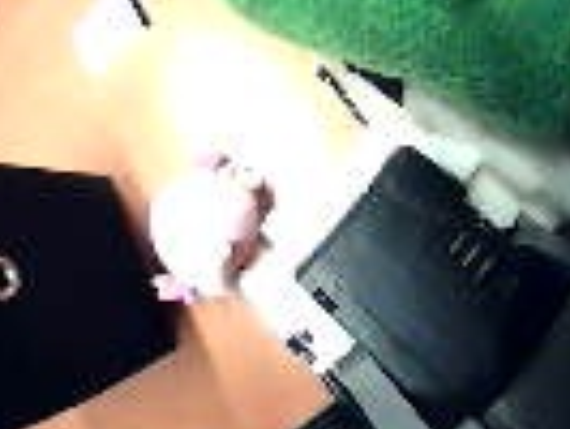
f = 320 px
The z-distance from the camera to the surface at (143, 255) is 16.6 inches.
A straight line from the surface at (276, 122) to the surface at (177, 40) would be 7.8 inches long.
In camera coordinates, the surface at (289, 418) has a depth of 14.9 inches.
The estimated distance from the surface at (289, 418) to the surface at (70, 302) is 11.5 inches.
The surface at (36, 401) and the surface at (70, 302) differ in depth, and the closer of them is the surface at (36, 401).
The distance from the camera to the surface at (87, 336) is 11.1 inches.
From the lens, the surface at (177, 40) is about 15.7 inches away.
